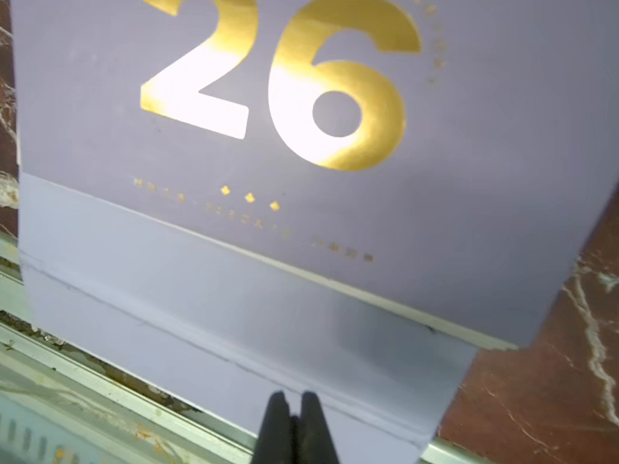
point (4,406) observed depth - 24.1 centimeters.
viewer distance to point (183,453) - 22.5 centimeters.
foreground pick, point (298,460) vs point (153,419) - Point (298,460).
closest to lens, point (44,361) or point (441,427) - Point (441,427).
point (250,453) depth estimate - 21.6 centimeters.
